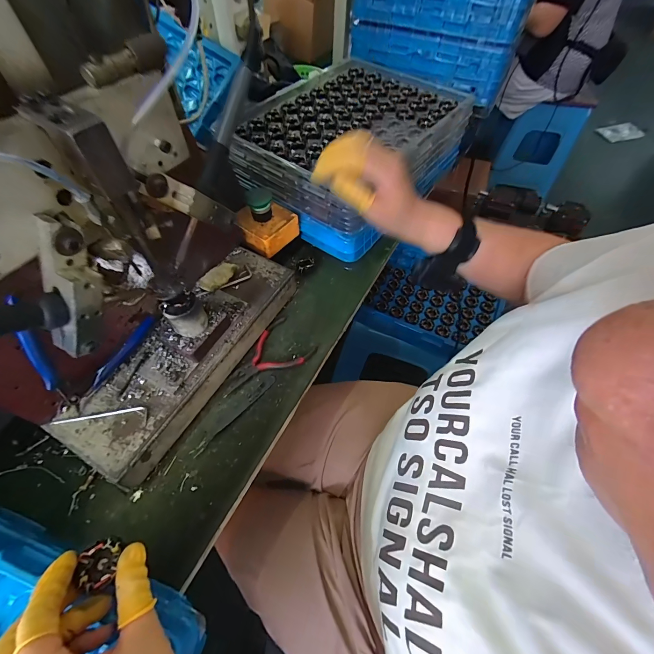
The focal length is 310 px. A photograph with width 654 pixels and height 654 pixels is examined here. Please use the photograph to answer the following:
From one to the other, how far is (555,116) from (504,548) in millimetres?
1877

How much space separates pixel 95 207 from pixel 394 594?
1.115 feet

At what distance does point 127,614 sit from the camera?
0.642 ft

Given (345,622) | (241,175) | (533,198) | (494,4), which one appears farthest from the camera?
(533,198)

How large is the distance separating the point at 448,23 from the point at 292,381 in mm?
822

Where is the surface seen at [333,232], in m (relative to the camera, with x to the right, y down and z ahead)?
(0.010, -0.134, 0.446)

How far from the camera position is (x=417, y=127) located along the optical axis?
1.660 feet

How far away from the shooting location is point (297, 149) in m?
0.455

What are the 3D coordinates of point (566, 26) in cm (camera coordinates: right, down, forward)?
(85.6, -107.5, 112.5)

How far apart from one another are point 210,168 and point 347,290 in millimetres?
257

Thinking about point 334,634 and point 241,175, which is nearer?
point 334,634

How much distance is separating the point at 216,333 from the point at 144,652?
24.3 centimetres

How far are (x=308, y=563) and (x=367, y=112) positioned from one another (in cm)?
69.0

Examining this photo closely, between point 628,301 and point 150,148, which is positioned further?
point 150,148

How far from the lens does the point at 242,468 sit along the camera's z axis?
1.111 ft

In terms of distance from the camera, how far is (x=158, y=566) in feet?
0.947

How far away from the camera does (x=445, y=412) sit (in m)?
0.285

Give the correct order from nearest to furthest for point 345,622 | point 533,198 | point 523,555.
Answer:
point 523,555 < point 345,622 < point 533,198

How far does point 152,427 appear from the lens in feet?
1.014

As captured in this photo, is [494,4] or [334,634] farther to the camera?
[494,4]

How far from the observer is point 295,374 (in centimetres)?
39.7

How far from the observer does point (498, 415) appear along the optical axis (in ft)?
0.824

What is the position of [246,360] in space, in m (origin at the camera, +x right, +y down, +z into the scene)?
(-0.102, 0.042, 0.399)
